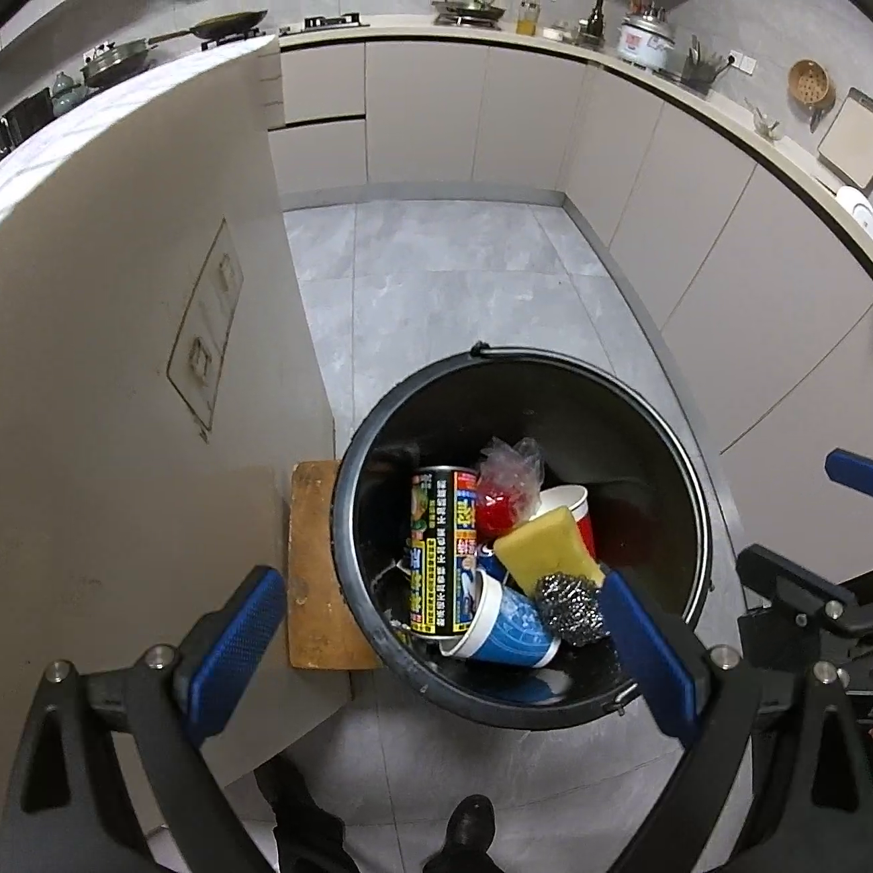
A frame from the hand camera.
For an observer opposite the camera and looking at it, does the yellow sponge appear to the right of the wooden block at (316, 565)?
no
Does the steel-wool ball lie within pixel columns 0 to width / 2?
no
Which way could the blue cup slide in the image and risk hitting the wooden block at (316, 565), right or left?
left
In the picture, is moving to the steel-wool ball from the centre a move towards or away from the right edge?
towards
